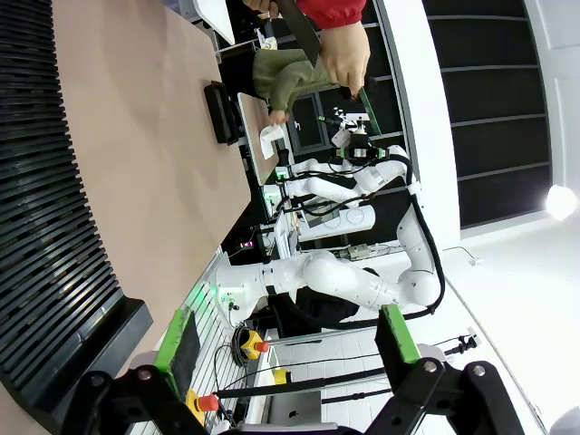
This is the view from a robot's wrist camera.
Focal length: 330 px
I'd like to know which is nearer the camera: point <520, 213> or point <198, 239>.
Closer: point <198, 239>
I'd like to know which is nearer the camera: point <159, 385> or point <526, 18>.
Closer: point <159, 385>
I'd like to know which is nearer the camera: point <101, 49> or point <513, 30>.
Closer: point <101, 49>
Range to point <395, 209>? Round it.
Approximately 5.0 m.
